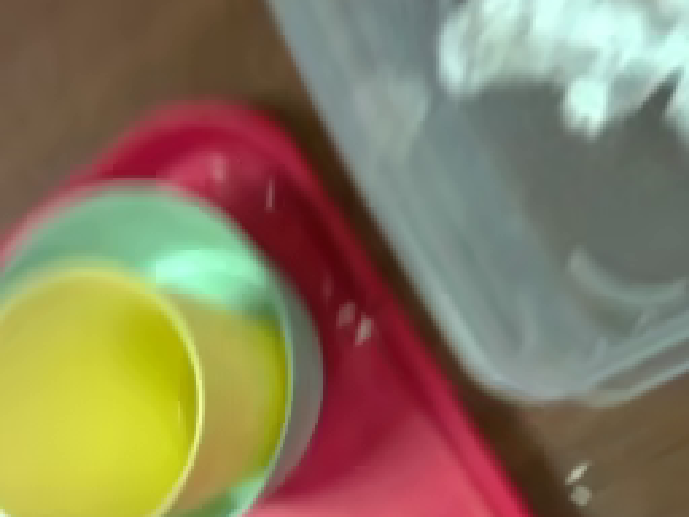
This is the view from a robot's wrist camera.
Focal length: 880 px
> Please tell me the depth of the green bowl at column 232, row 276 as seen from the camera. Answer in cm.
28.5 cm
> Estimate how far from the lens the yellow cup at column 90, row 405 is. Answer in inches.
10.7 in
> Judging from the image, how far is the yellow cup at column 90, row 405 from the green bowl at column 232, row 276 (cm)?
5.6 cm
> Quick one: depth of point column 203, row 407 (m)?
0.236 m
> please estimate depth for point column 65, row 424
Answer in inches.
10.5 in
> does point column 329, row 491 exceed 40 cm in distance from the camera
No
